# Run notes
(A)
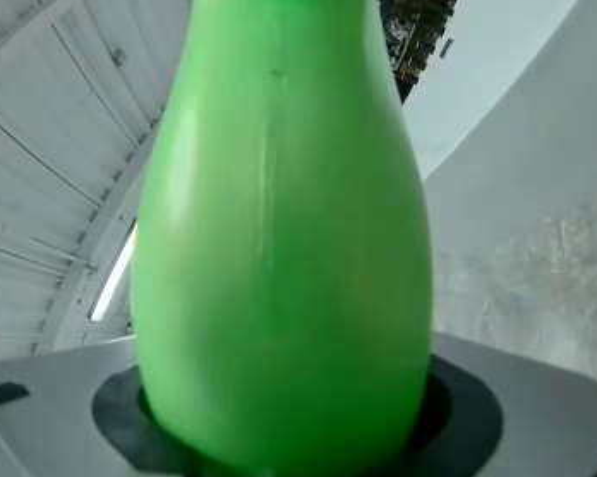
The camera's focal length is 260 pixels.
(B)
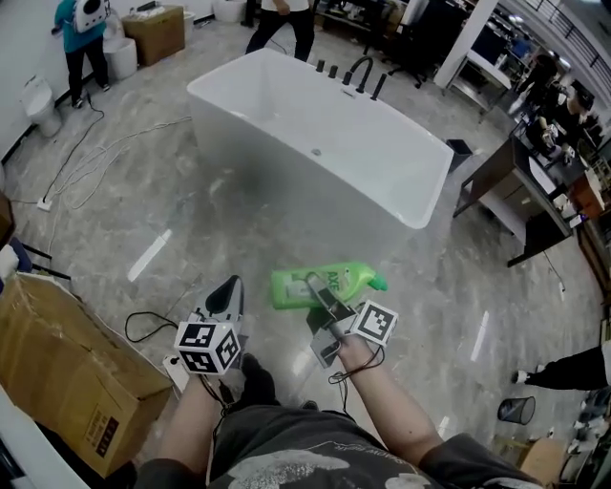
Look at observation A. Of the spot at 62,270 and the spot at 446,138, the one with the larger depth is the spot at 62,270.
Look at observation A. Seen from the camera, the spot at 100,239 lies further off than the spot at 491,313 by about 1.14 m.
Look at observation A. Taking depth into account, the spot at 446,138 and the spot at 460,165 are 0.78 m apart.
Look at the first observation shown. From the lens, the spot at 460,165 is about 0.68 m away.
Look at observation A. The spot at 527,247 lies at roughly 0.88 m from the camera.
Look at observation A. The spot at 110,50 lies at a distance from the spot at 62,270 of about 2.05 m.
